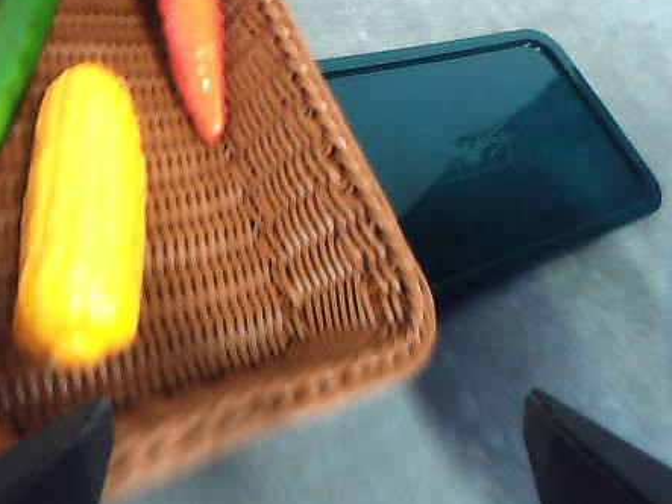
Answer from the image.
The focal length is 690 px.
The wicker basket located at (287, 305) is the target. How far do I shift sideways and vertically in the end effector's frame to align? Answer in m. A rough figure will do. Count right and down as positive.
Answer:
-0.02, 0.07
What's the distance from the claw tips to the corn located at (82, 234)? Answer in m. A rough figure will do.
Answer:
0.16
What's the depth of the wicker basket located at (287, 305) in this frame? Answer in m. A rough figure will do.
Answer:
0.32
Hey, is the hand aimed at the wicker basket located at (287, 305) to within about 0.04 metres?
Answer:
no
